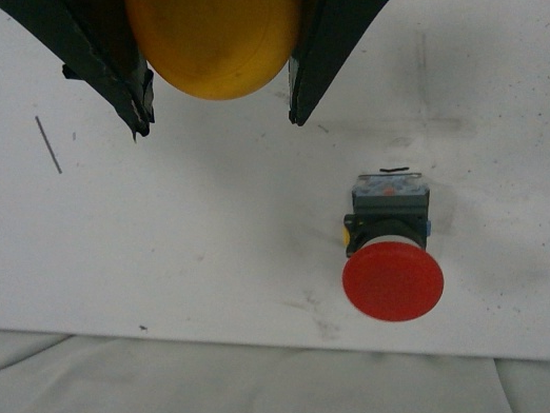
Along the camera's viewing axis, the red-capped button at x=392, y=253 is 15.5 cm out.
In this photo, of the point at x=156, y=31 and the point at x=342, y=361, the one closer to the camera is the point at x=156, y=31.
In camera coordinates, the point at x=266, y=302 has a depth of 28.0 cm.
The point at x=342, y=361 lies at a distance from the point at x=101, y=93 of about 23.5 cm.
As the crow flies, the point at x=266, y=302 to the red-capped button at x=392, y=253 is 14.2 cm.
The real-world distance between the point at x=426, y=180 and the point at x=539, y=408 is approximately 13.1 cm.
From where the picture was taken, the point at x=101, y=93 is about 8.5 cm away.
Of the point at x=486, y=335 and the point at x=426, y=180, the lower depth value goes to the point at x=426, y=180.
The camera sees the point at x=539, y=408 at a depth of 21.3 cm.
